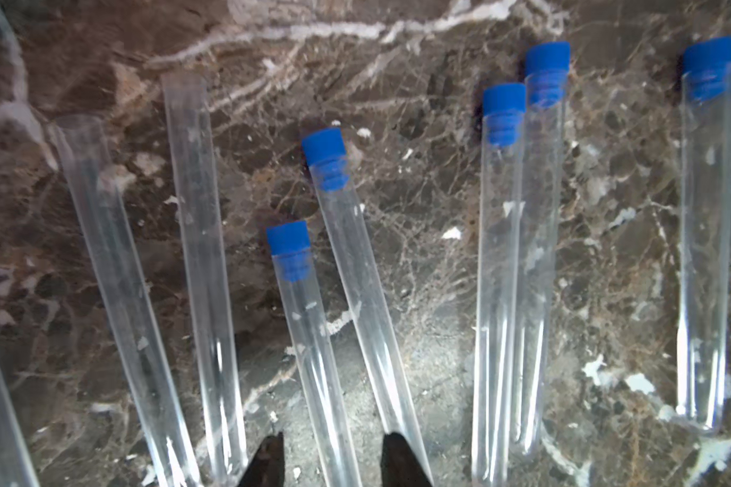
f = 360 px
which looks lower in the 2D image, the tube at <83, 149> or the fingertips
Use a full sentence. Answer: In the 2D image, the fingertips appear lower than the tube at <83, 149>.
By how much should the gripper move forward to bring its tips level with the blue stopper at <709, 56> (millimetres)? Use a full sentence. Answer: Looking down the gripper's axis, the fingertips are behind the blue stopper at <709, 56> by 102 mm.
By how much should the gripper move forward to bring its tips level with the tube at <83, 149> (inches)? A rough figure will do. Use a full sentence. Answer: Along where the gripper points, the separation between its tips and the tube at <83, 149> is 3 in.
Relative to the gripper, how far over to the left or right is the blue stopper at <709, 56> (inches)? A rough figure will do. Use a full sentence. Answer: I need to move sideways to line up with the blue stopper at <709, 56>, and the move is 6 in to the right.
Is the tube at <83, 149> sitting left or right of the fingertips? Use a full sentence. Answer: Relative to the end effector, the tube at <83, 149> falls on the left.
